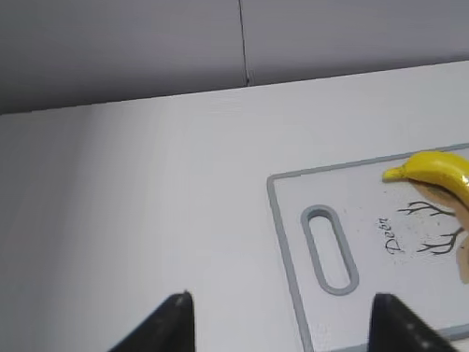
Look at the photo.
* **Euclidean distance to the banana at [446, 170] from fingertips (centimeters):** 42
